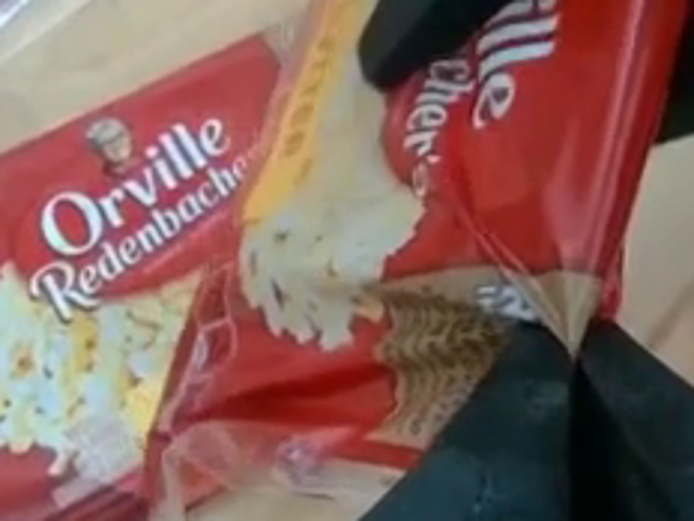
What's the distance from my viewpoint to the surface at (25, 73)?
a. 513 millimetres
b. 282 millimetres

b

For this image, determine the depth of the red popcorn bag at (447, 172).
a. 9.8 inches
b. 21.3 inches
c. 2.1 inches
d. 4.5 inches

d

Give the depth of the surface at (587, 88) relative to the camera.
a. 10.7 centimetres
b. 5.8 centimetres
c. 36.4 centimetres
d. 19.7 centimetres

a

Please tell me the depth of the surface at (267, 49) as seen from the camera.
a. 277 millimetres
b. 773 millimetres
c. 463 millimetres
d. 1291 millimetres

a

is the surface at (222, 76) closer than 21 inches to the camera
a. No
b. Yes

b

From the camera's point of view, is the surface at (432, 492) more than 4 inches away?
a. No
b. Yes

a

